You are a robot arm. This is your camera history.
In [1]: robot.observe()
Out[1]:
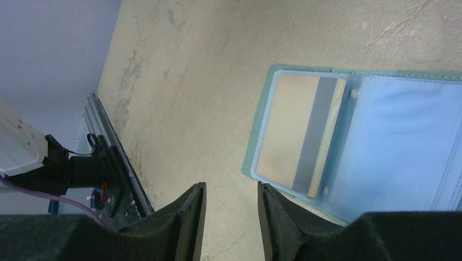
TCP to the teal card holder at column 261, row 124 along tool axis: 0.07 meters
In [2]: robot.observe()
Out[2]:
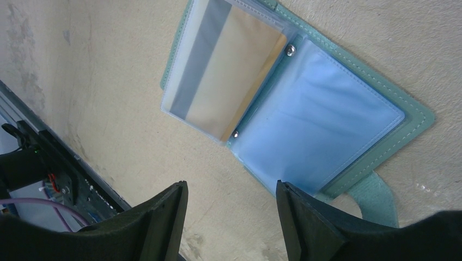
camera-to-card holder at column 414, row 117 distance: 0.11 meters
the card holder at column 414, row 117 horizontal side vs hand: right
